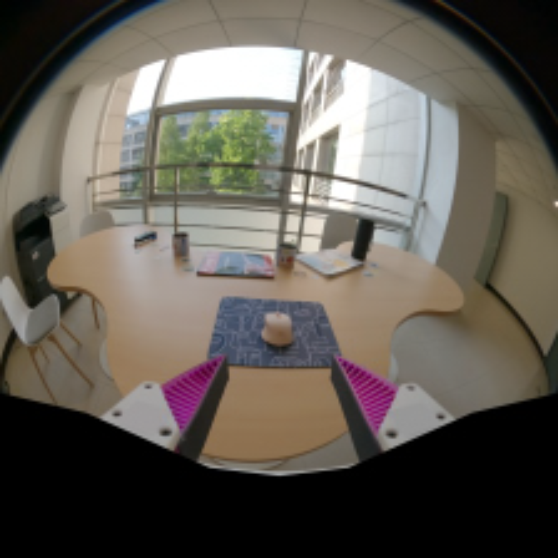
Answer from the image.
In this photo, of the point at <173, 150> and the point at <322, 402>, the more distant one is the point at <173, 150>.
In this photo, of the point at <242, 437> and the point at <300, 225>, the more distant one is the point at <300, 225>.
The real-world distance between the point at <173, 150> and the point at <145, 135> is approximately 43cm.
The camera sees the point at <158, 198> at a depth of 201cm.
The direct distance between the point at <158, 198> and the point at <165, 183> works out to 19cm.
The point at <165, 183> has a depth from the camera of 194cm.
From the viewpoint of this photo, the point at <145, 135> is 161cm away.
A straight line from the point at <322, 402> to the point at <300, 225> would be 194cm long.
